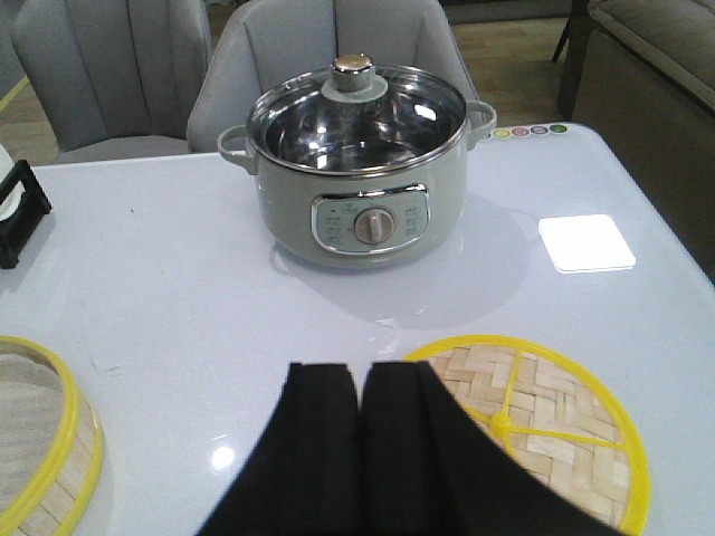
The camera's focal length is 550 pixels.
The spot at (591, 135) nearer to the lens than the spot at (420, 513)?
A: Yes
B: No
B
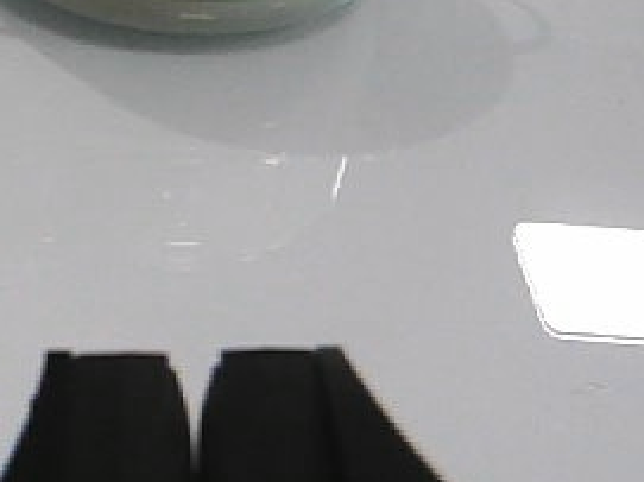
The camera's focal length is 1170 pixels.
The spot at (29, 435) nearer to the lens than the spot at (345, 290)?
A: Yes
B: No
A
